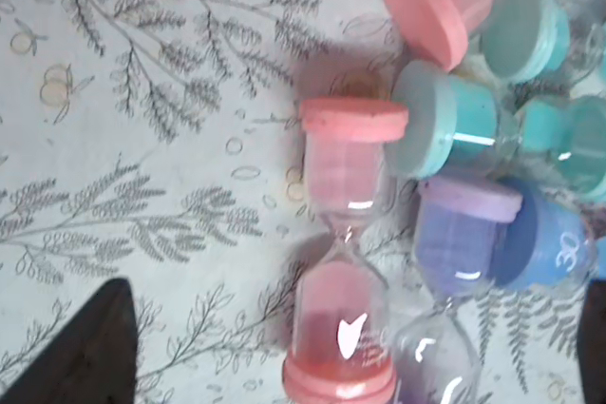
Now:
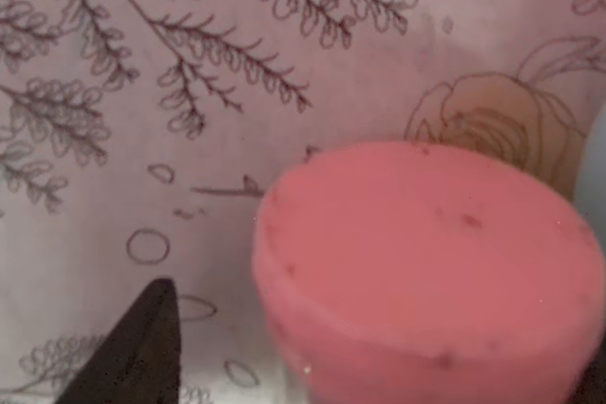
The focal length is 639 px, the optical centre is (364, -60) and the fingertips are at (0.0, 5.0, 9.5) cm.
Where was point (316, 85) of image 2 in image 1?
[297, 76]
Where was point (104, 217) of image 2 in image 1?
[217, 134]
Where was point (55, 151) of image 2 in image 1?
[200, 107]
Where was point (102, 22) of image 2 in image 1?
[220, 55]
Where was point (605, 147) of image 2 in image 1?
[400, 87]
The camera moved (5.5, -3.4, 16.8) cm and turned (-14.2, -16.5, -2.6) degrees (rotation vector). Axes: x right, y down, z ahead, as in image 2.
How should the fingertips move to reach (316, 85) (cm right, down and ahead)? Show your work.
In image 1: (297, 76)
Lens distortion: small, but non-square pixels can throw off triangulation
Depth by eye ≈ 9.6 cm
Right of the camera ≈ -0.7 cm
Down from the camera ≈ 2.0 cm
From the fingertips = (right, down, depth) − fingertips = (-0.7, 2.0, 9.6) − (0.0, 5.0, 9.5) = (-0.7, -3.0, 0.1) cm
Would the fingertips close on that exact spot? no
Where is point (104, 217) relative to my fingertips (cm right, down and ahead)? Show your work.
In image 1: (217, 134)
Lens distortion: small
With the camera's turn undone = (217, 134) rotated by (14.2, 16.5, 2.6) degrees = (402, -36)
Shift in x = 402 − 104 = 298 px
Pixels from centre = 402 − 364 = 38 px
Depth = (focal length × move right − pixels from centre × move ahead) ÷ shift = (639 × 5.5 − 38 × 16.8) ÷ 298 = (3514.5 − 638.4) ÷ 298 = 2876.1 ÷ 298 = 9.7 cm
Right of the camera ≈ -3.9 cm
Down from the camera ≈ 3.9 cm
From the fingertips = (right, down, depth) − fingertips = (-3.9, 3.9, 9.7) − (0.0, 5.0, 9.5) = (-3.9, -1.1, 0.2) cm
Would the fingertips close on that exact spot? maybe
